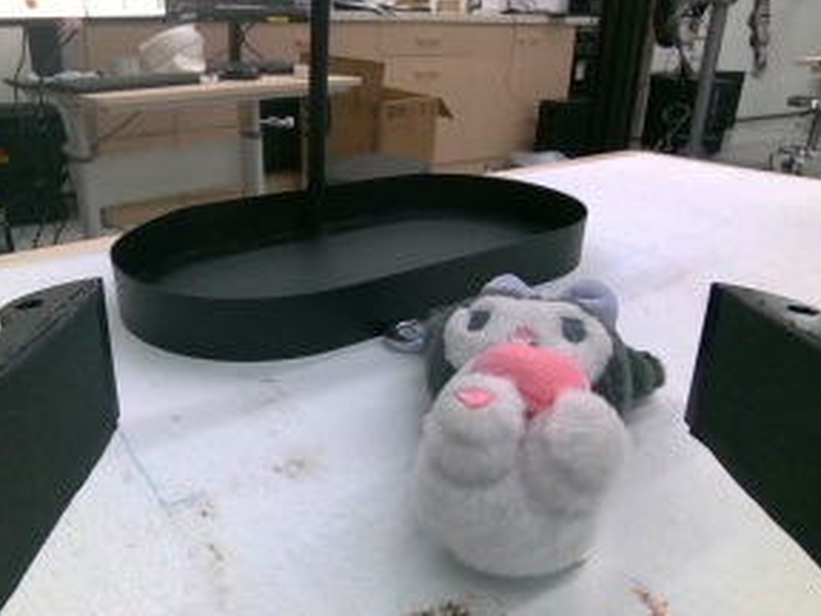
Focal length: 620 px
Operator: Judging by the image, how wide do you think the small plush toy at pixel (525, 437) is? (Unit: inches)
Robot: Around 1.6 inches.
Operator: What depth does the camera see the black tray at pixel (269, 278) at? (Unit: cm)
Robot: Around 34.8 centimetres.
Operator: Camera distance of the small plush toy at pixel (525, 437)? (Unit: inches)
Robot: Around 5.7 inches.
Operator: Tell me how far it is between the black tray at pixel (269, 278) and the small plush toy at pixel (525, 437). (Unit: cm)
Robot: Around 22.3 centimetres.
